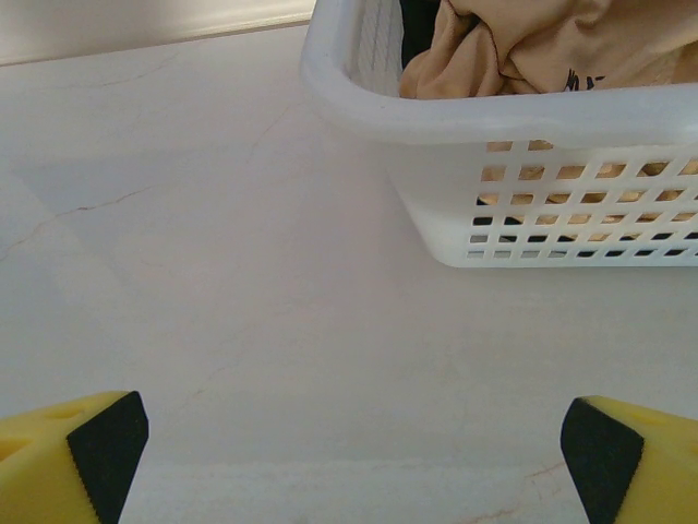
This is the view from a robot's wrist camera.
Q1. Suppose the image is cut in two down the middle and only the left piece is saved. Is the tan-orange tee at 524,45 in the saved piece?
A1. no

Q2. With x increasing toward the image's left edge, which of the black tee at 414,26 or the tan-orange tee at 524,45 has the larger x?
A2. the black tee

